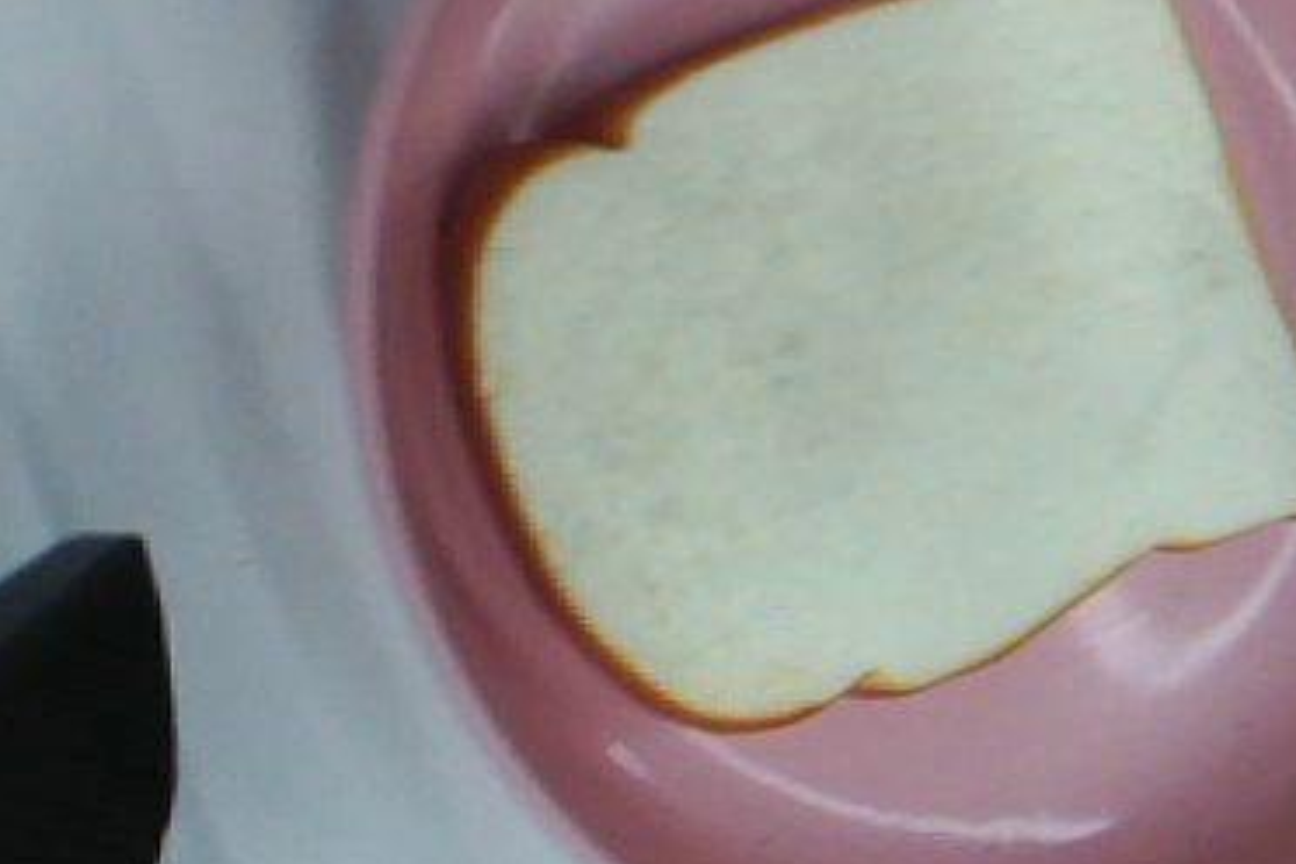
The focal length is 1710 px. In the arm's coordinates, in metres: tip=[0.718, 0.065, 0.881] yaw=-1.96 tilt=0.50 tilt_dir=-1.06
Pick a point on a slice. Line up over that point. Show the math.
Slice: pixel (879, 325)
Spot straight below the gripper: (442, 427)
Offset right in the picture ≈ 0.064 m
Offset up in the picture ≈ 0.014 m
Picture right, in the arm's axes = (cos(yaw), sin(yaw)) = (cos(-1.96), sin(-1.96)) = (-0.379, -0.925)
Picture up, in the arm's axes = (-sin(yaw), cos(yaw)) = (0.925, -0.379)
Move = offset right × picture right + offset up × picture up = 0.064 × (-0.379, -0.925) + 0.014 × (0.925, -0.379) = (-0.011, -0.065) m
New position = tip + move = (0.718, 0.065) + (-0.011, -0.065) = (0.707, 0.000) m
Distance to move = √((-0.011)² + (-0.065)²) = 0.066 m
Lined up before the move (within 0.02 m)? 0.066 ≥ 0.02, so no
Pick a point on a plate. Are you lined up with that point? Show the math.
Plate: pixel (1088, 827)
Spot straight below the gripper: (442, 427)
Offset right in the picture ≈ 0.110 m
Offset up in the picture ≈ -0.070 m
Picture right, in the arm's axes = (cos(yaw), sin(yaw)) = (cos(-1.96), sin(-1.96)) = (-0.379, -0.925)
Picture up, in the arm's axes = (-sin(yaw), cos(yaw)) = (0.925, -0.379)
Move = offset right × picture right + offset up × picture up = 0.110 × (-0.379, -0.925) + (-0.070) × (0.925, -0.379) = (-0.106, -0.075) m
New position = tip + move = (0.718, 0.065) + (-0.106, -0.075) = (0.612, -0.010) m
Distance to move = √((-0.106)² + (-0.075)²) = 0.130 m
Lined up (within 0.02 m)? 0.130 ≥ 0.02, so no
